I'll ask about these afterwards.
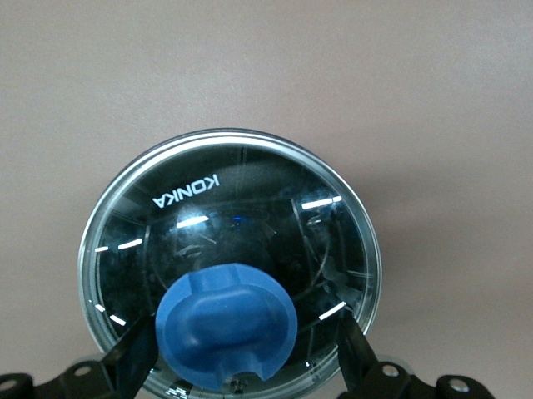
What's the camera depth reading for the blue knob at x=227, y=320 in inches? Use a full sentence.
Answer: The camera is separated from the blue knob at x=227, y=320 by 5.2 in.
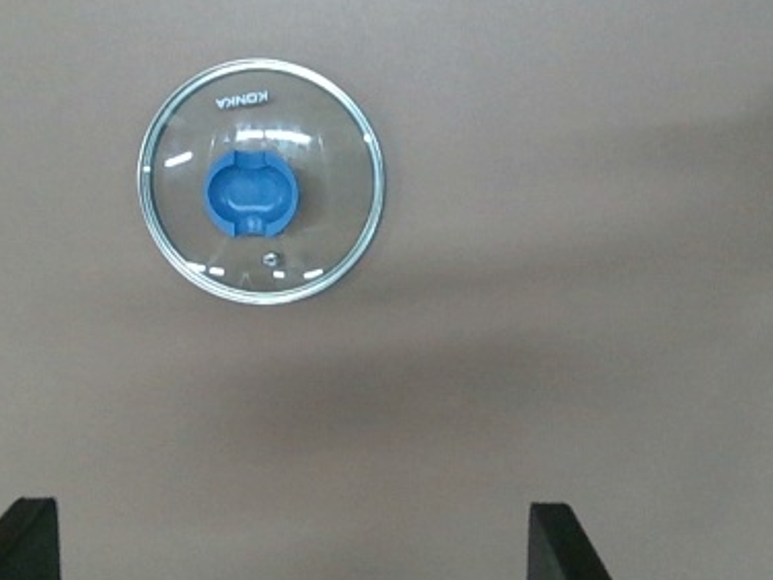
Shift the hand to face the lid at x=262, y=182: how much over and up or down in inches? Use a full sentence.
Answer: For the TCP to aim directly at the lid at x=262, y=182, the required in-plane correction is 1.8 in left and 2.1 in up.
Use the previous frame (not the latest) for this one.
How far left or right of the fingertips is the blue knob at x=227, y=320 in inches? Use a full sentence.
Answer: The lateral shift required before the jaws line up with the blue knob at x=227, y=320 is 0.3 in left.
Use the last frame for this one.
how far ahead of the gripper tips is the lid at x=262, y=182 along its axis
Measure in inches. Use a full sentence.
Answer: The approach-axis offset between the TCP and the lid at x=262, y=182 is 13.8 in.
